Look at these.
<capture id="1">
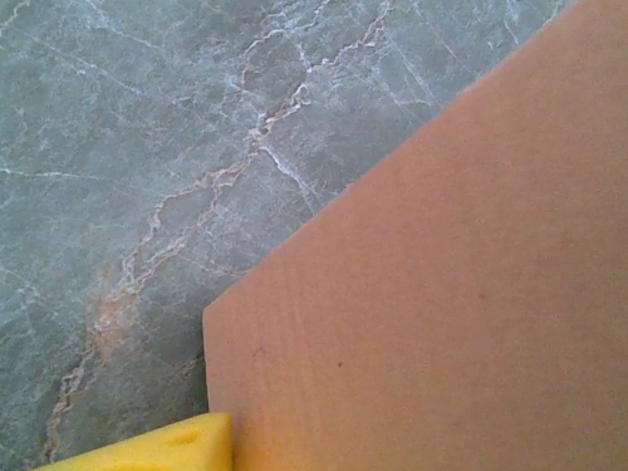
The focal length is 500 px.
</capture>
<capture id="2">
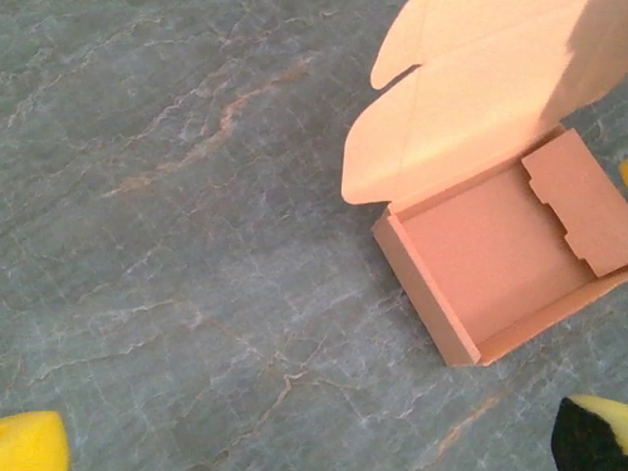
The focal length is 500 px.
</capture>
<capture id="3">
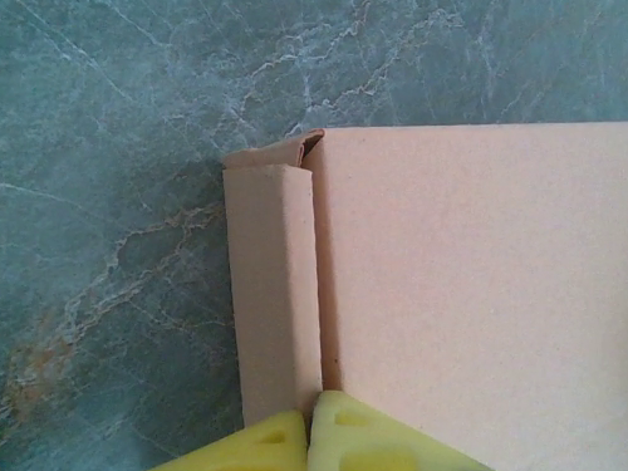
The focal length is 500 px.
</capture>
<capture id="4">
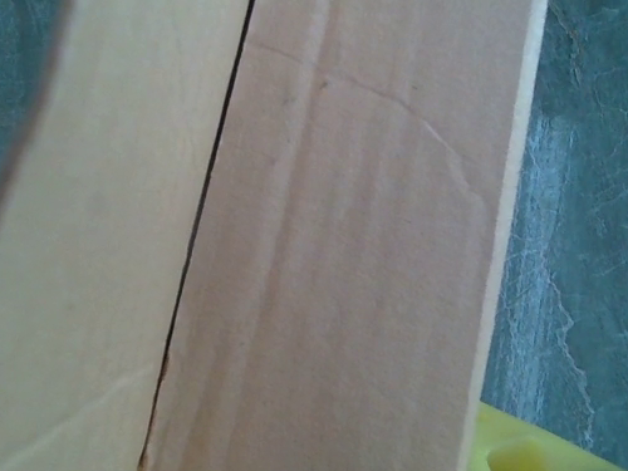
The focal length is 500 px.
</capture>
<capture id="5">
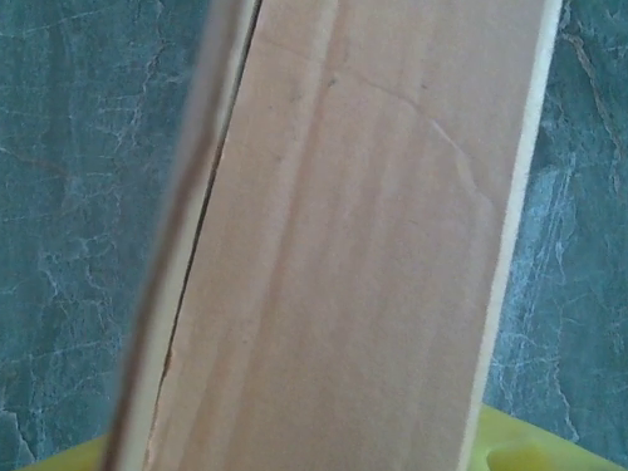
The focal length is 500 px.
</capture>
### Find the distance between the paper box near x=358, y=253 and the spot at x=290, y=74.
~2.4 centimeters

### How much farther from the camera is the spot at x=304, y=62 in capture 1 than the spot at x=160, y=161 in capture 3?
4.6 centimeters

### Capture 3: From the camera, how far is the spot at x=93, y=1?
~9.7 centimeters

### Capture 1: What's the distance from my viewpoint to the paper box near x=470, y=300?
~5.0 centimeters

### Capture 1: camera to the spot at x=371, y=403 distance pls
~6.2 centimeters

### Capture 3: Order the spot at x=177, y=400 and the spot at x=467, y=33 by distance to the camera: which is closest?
The spot at x=177, y=400

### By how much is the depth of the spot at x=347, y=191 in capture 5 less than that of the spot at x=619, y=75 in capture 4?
11.7 centimeters

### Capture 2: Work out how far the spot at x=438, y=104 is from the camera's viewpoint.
~25.1 centimeters

